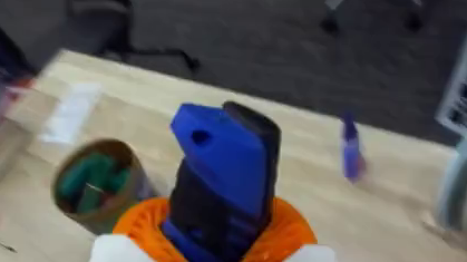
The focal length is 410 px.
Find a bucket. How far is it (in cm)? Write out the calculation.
Location: (96, 182)
Endpoints: (65, 214), (135, 156)
Size in the image = sqrt((135 - 65)^2 + (214 - 156)^2) = 91 px
Real size: about 13.4 cm
Depth = focal length * real size / size in the image = 410 * 13.4 / 91 = 60.4 cm
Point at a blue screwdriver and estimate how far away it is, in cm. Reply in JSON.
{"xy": [224, 172], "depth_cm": 15.8}
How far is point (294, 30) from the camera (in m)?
2.19
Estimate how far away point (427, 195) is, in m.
0.52
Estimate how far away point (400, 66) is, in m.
1.83
